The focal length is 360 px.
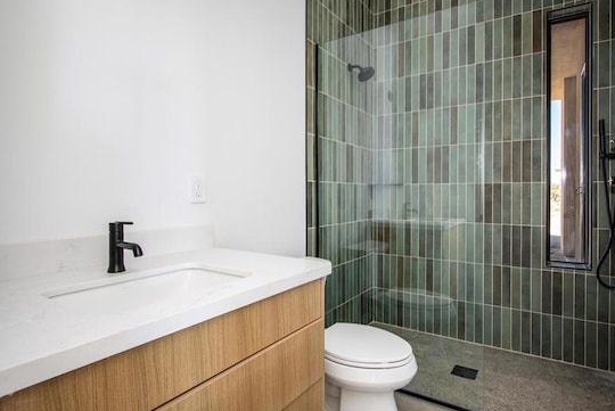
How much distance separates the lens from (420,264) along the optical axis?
2.29 m

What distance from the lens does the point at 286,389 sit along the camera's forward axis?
1.06 metres

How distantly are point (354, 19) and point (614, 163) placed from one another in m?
1.95

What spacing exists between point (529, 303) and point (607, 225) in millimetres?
667

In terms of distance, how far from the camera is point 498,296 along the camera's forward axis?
2326 millimetres

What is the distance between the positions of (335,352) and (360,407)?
0.79ft

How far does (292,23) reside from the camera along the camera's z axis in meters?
2.03

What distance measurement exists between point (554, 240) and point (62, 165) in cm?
261

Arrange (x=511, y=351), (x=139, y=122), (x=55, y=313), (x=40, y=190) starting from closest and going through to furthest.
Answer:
(x=55, y=313), (x=40, y=190), (x=139, y=122), (x=511, y=351)

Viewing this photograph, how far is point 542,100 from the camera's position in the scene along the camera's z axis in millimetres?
2171

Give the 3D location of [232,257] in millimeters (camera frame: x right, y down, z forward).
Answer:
(-272, 192, 1347)

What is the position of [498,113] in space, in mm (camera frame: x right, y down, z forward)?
(1250, -604, 2245)

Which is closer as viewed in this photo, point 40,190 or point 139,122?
point 40,190

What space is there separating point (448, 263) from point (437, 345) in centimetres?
49

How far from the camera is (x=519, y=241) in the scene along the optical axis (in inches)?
89.0

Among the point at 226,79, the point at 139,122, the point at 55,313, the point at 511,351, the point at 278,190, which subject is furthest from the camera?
the point at 511,351

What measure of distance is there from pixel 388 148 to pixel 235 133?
110 cm

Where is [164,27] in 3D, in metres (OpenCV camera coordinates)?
(-0.55, -0.69, 1.39)

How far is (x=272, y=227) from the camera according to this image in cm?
193

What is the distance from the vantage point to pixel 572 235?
219cm

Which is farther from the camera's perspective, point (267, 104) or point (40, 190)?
point (267, 104)

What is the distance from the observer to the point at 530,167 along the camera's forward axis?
2.21 meters

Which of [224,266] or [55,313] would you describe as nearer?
[55,313]
